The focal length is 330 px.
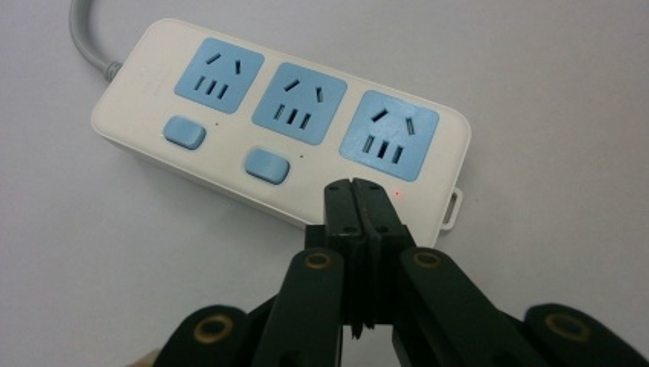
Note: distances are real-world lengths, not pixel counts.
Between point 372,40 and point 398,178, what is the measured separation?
0.326 ft

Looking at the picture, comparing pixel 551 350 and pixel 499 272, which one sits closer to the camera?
pixel 551 350

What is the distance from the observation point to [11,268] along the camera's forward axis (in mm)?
168

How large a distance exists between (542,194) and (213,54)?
17.4cm

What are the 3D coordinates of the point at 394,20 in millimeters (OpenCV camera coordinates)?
(41, -97, 197)

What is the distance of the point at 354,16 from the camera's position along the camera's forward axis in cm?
20.0

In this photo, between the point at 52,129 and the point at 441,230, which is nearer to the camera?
the point at 441,230

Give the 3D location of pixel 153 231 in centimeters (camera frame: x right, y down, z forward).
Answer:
(-8.7, 2.4, 16.8)

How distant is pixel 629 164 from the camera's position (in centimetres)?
16.2

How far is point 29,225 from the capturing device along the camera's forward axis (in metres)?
0.174

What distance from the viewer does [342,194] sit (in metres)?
0.101

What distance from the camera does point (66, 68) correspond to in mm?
203

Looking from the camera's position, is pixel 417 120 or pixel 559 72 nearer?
pixel 417 120

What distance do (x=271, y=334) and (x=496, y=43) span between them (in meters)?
0.200

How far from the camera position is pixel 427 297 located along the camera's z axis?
60 mm

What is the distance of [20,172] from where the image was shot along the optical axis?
184 millimetres

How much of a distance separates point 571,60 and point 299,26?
155 mm

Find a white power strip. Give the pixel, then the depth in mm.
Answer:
(276, 115), 148 mm
